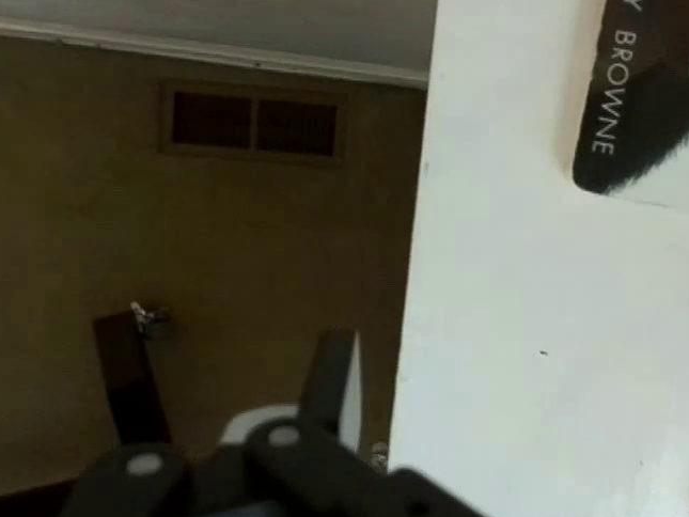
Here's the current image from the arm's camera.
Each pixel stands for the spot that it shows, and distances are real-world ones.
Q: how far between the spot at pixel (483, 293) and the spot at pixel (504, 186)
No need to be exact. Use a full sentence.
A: Measured in 3D, the distance from the spot at pixel (483, 293) to the spot at pixel (504, 186) is 5 cm.
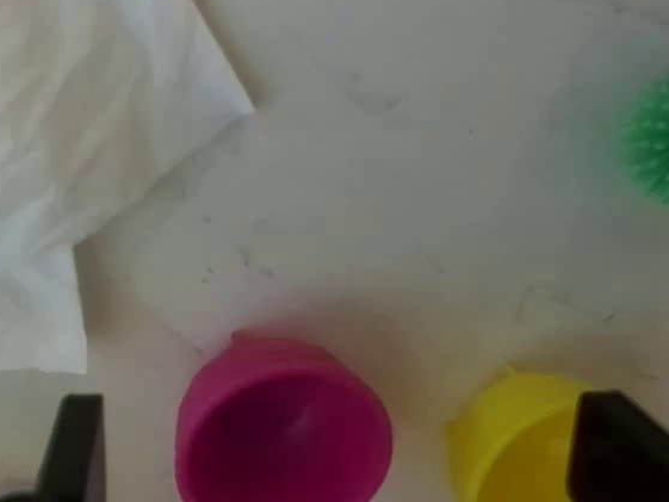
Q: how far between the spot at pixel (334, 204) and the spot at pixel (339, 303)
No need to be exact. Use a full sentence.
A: Measured in 3D, the distance from the spot at pixel (334, 204) to the spot at pixel (339, 303) is 3 cm.
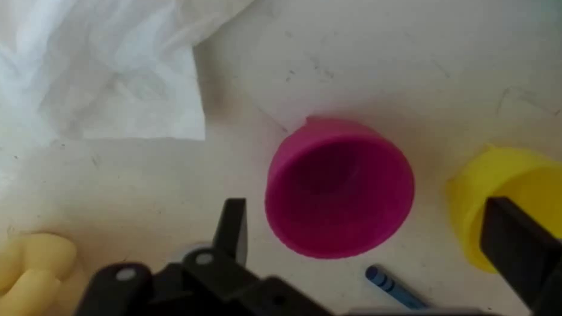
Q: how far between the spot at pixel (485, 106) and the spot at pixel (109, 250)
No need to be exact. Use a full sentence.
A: Measured in 3D, the distance from the spot at pixel (485, 106) to the spot at pixel (109, 250) is 19 cm.
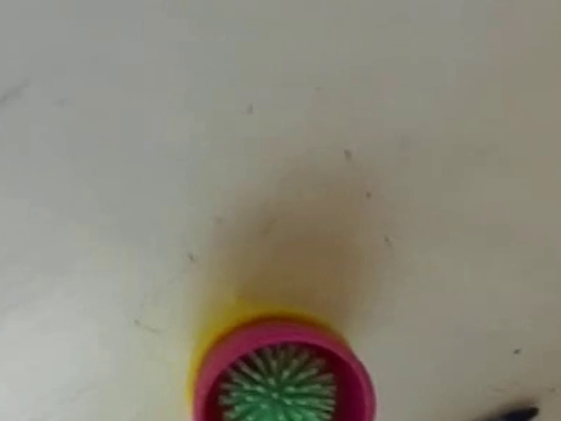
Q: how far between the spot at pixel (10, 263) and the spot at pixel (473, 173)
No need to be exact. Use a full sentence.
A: Measured in 3D, the distance from the spot at pixel (10, 263) to the spot at pixel (473, 173) is 16 cm.
